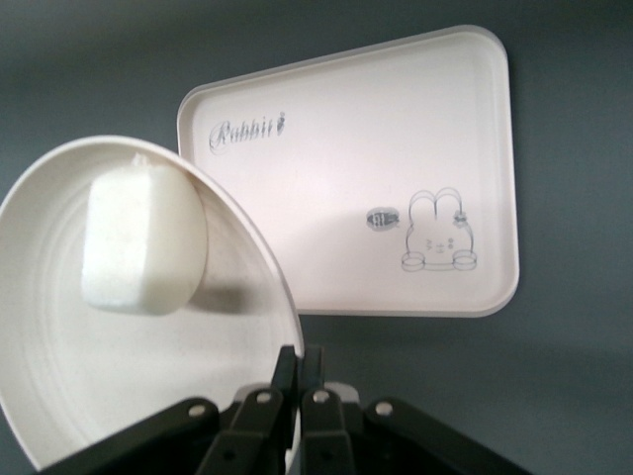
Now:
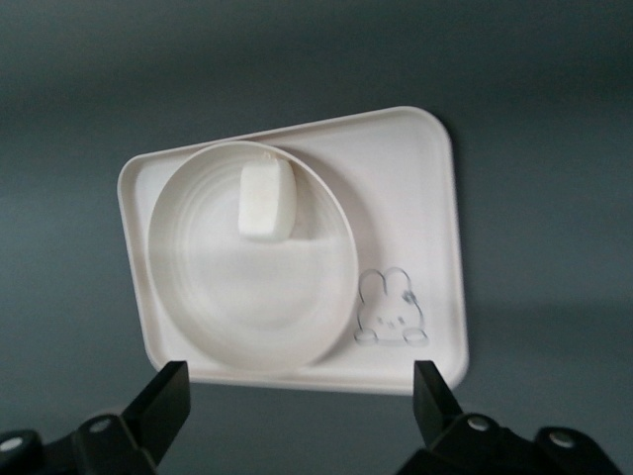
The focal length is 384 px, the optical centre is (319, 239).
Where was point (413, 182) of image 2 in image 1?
[469, 103]
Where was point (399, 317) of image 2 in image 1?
[449, 239]
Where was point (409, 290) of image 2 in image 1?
[461, 210]
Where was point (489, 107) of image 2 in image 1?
[545, 30]
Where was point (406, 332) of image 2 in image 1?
[456, 254]
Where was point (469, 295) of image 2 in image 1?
[521, 215]
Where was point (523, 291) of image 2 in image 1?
[578, 209]
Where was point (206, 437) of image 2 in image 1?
hidden
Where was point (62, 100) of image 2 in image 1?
[132, 44]
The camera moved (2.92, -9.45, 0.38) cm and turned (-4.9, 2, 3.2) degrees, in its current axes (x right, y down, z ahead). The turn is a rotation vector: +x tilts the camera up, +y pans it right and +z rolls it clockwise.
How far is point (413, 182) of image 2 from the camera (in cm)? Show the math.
In image 1: (469, 103)
Lens distortion: small
With the camera's turn undone = (469, 103) rotated by (4.9, -2, -3.2) degrees = (450, 59)
Shift in y = 59 − 182 = -123 px
Pixels from centre = 59 − 239 = -180 px
Depth = (focal length × move down − pixels from centre × move ahead) / shift = (384 × (-9.45) − (-180) × 0.38) / (-123) = (-3628.8 − (-68.4)) / (-123) = -3560.4 / (-123) = 28.9 cm
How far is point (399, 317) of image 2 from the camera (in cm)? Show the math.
In image 1: (449, 239)
Lens distortion: small
With the camera's turn undone = (449, 239) rotated by (4.9, -2, -3.2) degrees = (434, 199)
Shift in y = 199 − 317 = -118 px
Pixels from centre = 199 − 239 = -40 px
Depth = (focal length × move down − pixels from centre × move ahead) / shift = (384 × (-9.45) − (-40) × 0.38) / (-118) = (-3628.8 − (-15.2)) / (-118) = -3613.6 / (-118) = 30.6 cm
